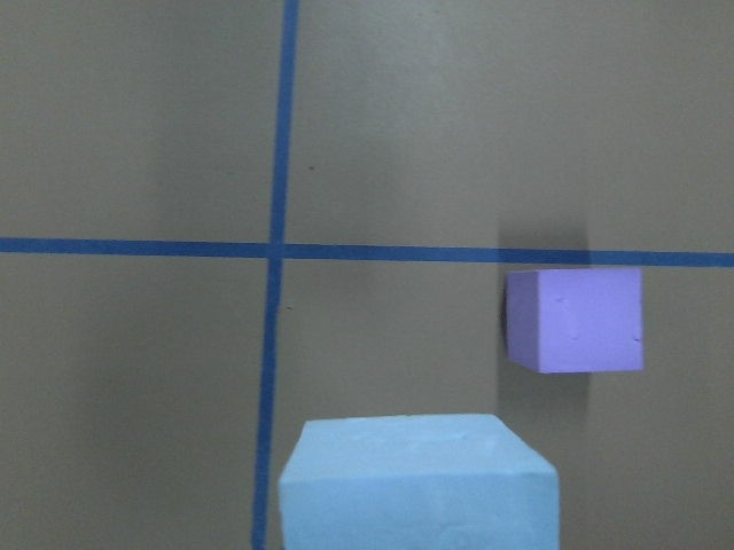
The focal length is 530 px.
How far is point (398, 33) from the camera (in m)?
0.36
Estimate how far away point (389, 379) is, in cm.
35.7
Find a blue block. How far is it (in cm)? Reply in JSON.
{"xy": [431, 481], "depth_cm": 12.6}
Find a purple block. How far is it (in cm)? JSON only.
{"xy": [575, 320], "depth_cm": 30.4}
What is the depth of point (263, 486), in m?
0.35
